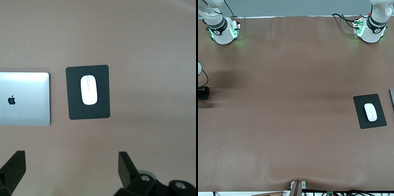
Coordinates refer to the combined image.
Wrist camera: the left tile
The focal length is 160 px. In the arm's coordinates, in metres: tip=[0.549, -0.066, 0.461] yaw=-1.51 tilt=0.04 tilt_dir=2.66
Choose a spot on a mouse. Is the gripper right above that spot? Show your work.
Mouse: pixel (89, 89)
Spot straight below the gripper: (81, 100)
Error right in the image ≈ 0.029 m
Error up in the image ≈ 0.045 m
Image right, in the arm's axes = (cos(yaw), sin(yaw)) = (cos(-1.51), sin(-1.51)) = (0.061, -0.998)
Image up, in the arm's axes = (-sin(yaw), cos(yaw)) = (0.998, 0.061)
Move = error right * image right + error up * image up = 0.029 * (0.061, -0.998) + 0.045 * (0.998, 0.061) = (0.047, -0.026) m
Goal = tip + move = (0.549, -0.066) + (0.047, -0.026) = (0.596, -0.092) m
Distance to move = sqrt(0.047^2 + (-0.026)^2) = 0.054 m
Lined up (within 0.02 m)? 0.054 >= 0.02, so no
